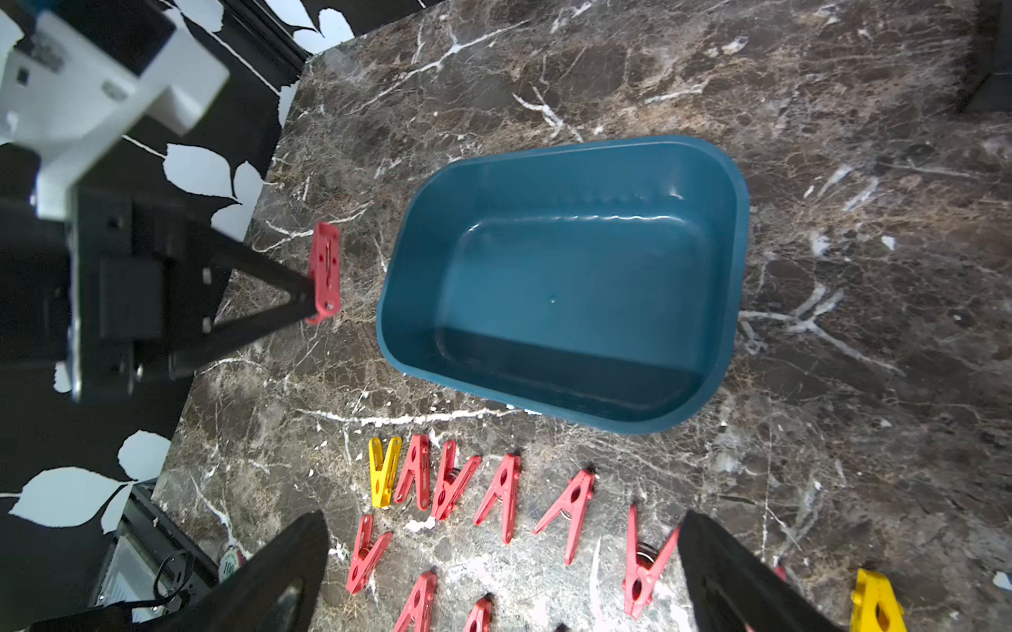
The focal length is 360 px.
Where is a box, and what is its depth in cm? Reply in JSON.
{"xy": [564, 285], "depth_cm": 28.7}
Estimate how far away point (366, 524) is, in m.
0.317
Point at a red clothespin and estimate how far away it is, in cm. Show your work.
Location: (324, 270)
Edge pixels: (322, 321), (328, 223)
Size in pixels = sqrt((328 - 322)^2 + (321 - 223)^2) = 98 px
Physical size ≈ 5.6 cm
Depth = focal length * physical size / size in pixels = 360 * 5.6 / 98 = 20.6 cm
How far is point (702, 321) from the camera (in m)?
0.233
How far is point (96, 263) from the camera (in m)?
0.115
